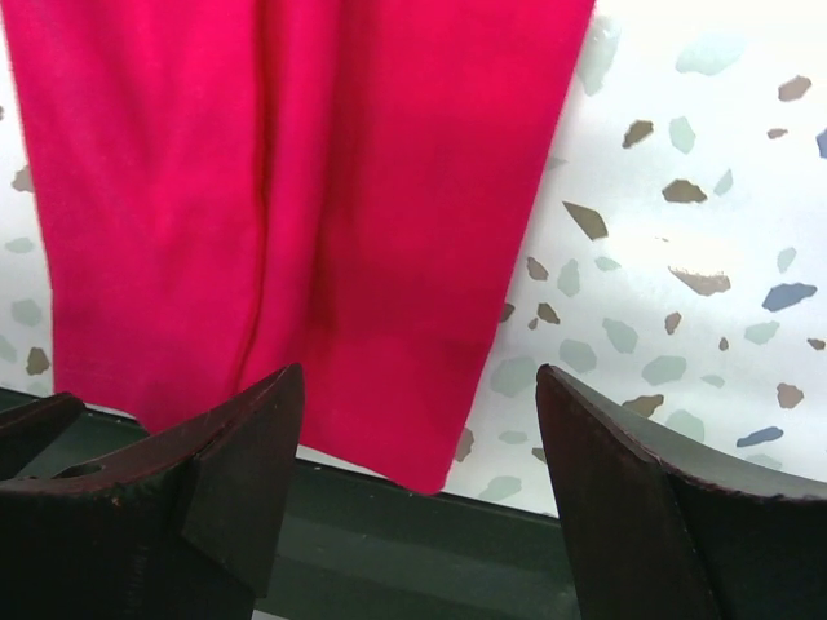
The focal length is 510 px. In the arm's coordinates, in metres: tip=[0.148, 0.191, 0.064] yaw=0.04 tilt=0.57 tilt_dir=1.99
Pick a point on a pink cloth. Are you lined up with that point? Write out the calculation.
Pink cloth: at (279, 181)
Going straight down, the gripper lands at: (450, 320)
Gap right in the image ≈ -0.058 m
Gap up in the image ≈ 0.051 m
Image right, in the arm's axes = (cos(yaw), sin(yaw)) = (cos(0.04), sin(0.04)) = (0.999, 0.040)
Image up, in the arm's axes = (-sin(yaw), cos(yaw)) = (-0.040, 0.999)
Move = gap right * image right + gap up * image up = -0.058 * (0.999, 0.040) + 0.051 * (-0.040, 0.999) = (-0.060, 0.049) m
New position = tip + move = (0.148, 0.191) + (-0.060, 0.049) = (0.088, 0.240) m
Length of the move = sqrt((-0.060)^2 + 0.049^2) = 0.077 m
Lined up (within 0.02 m)? 0.077 >= 0.02, so no
